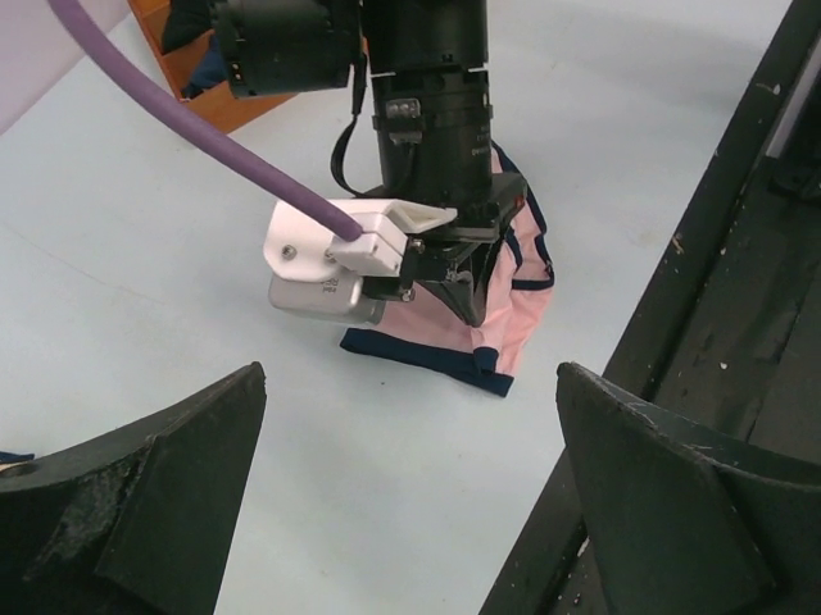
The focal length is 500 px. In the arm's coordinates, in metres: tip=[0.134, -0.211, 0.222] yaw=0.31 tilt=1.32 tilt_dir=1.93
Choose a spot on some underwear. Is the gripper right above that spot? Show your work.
Underwear: at (420, 333)
Going straight down, the gripper lands at: (467, 468)
Gap right in the picture ≈ -0.032 m
Gap up in the picture ≈ 0.101 m
Picture right, in the arm's axes = (cos(yaw), sin(yaw)) = (cos(0.31), sin(0.31)) = (0.952, 0.305)
Picture up, in the arm's axes = (-sin(yaw), cos(yaw)) = (-0.305, 0.952)
Move = gap right × picture right + gap up × picture up = -0.032 × (0.952, 0.305) + 0.101 × (-0.305, 0.952) = (-0.061, 0.086) m
Goal = tip + move = (0.134, -0.211) + (-0.061, 0.086) = (0.073, -0.125) m
Distance to move = √((-0.061)² + 0.086²) = 0.105 m
Lined up (within 0.02 m)? 0.105 ≥ 0.02, so no
